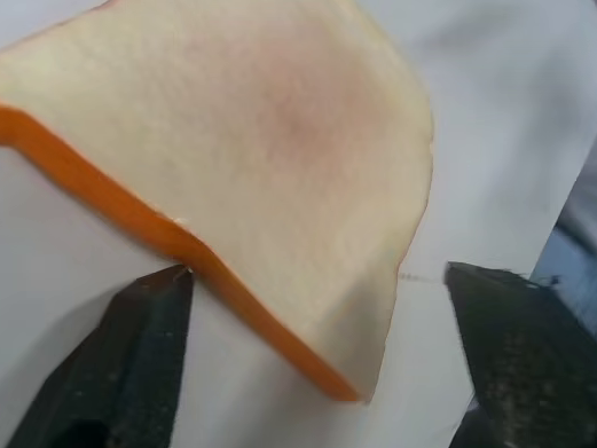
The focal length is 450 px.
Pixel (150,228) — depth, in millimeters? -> 88 millimeters
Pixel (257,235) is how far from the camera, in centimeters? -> 9.6 centimeters
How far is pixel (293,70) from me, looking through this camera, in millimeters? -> 121 millimeters
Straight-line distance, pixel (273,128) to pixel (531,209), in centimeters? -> 14.1 centimeters
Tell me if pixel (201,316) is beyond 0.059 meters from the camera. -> yes
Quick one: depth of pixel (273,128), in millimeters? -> 109 millimeters
